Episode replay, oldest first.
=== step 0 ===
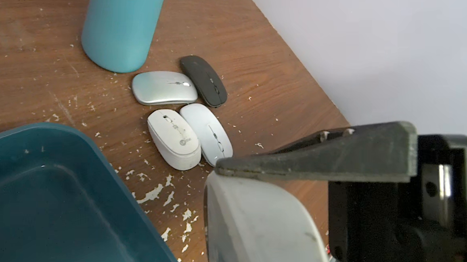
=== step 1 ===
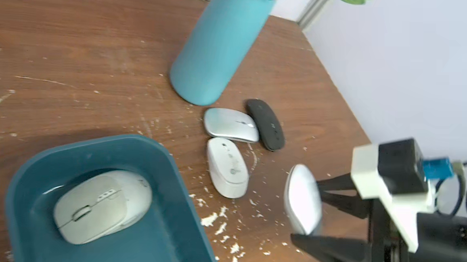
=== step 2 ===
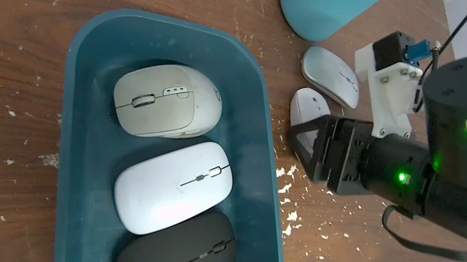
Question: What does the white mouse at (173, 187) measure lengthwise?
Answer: About 10.7 cm

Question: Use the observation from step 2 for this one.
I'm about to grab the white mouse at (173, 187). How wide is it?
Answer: About 5.5 cm

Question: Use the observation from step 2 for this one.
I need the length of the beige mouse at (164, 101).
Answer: About 9.6 cm

